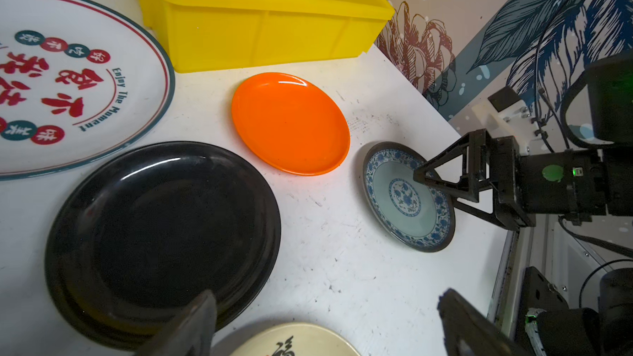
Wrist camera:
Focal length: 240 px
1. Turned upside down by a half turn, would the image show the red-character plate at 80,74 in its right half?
Yes.
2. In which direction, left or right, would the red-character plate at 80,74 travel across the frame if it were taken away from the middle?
Left.
